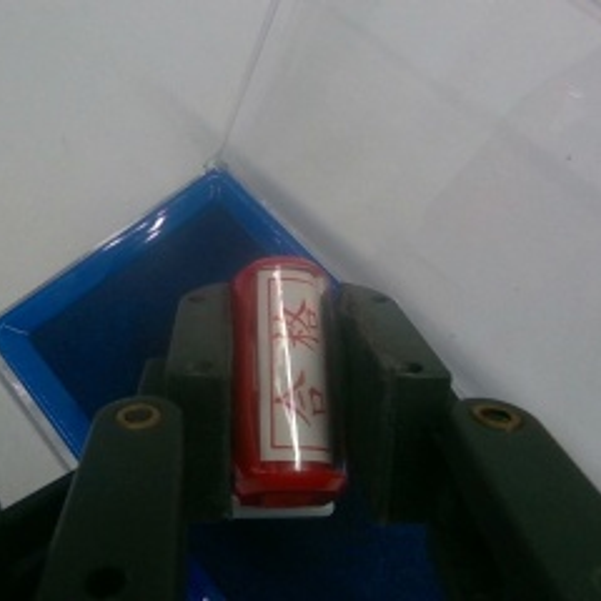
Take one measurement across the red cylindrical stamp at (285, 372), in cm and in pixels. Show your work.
True span ≈ 4.1 cm
Opposite edges: (280, 258), (291, 506)
Span in the image = √((291 − 280)² + (506 − 258)²) = 248 px
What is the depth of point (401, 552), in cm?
12.6
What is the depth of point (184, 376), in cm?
7.5
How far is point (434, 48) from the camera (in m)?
0.210
